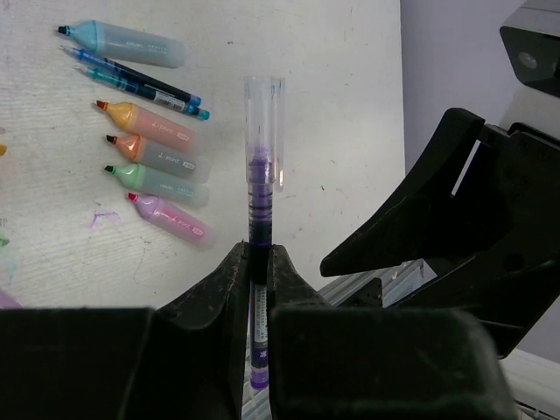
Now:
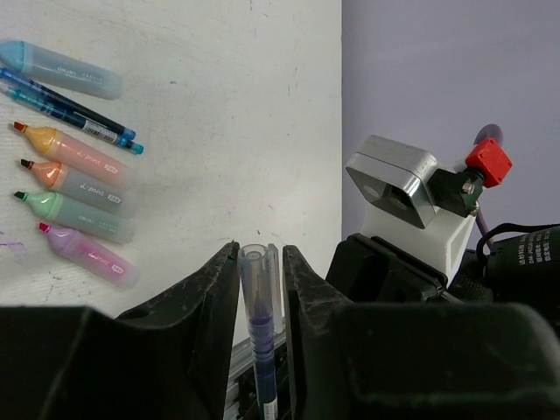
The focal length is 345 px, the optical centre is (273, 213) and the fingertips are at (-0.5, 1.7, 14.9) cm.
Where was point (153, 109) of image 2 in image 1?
[214, 73]
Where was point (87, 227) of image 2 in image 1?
[168, 194]
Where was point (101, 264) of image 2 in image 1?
[184, 228]
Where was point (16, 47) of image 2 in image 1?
[89, 27]
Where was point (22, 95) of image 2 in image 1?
[99, 74]
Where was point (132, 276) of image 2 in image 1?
[211, 237]
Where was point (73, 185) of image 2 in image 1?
[152, 156]
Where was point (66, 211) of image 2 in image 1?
[148, 180]
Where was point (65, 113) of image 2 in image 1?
[137, 86]
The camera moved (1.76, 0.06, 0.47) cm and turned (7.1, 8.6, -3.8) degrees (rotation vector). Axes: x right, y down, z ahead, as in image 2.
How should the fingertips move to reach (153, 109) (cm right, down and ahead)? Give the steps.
In image 1: (214, 73)
Lens distortion: small
Corrected for the turn = (214, 73) rotated by (-7.1, -8.6, 3.8) degrees = (171, 112)
Disparity in x = 171 - 153 = 18 px
Pixels from centre = 171 - 273 = -102 px
Depth = (focal length * move right - pixels from centre * move ahead) / disparity = (345 * 1.76 - (-102) * 0.47) / 18 = (607.2 - (-47.94)) / 18 = 655.14 / 18 = 36.4 cm
Right of the camera = (x - centre x) * depth / focal length = (153 - 273) * 36.4 / 345 = -12.7 cm
Down from the camera = (y - centre y) * depth / focal length = (109 - 213) * 36.4 / 345 = -11.0 cm
From the fingertips = (right, down, depth) - fingertips = (-12.7, -11.0, 36.4) - (-0.5, 1.7, 14.9) = (-12.2, -12.7, 21.5) cm
Would the fingertips close on that exact spot? no
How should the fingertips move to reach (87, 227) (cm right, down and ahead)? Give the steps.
In image 1: (168, 194)
Lens distortion: small, but the shift is too small to rely on once the turn is undone
Estimated depth: about 29.9 cm
Right of the camera = (x - centre x) * depth / focal length = (87 - 273) * 29.9 / 345 = -16.1 cm
Down from the camera = (y - centre y) * depth / focal length = (227 - 213) * 29.9 / 345 = 1.2 cm
From the fingertips = (right, down, depth) - fingertips = (-16.1, 1.2, 29.9) - (-0.5, 1.7, 14.9) = (-15.6, -0.5, 15.0) cm
Would the fingertips close on that exact spot? no
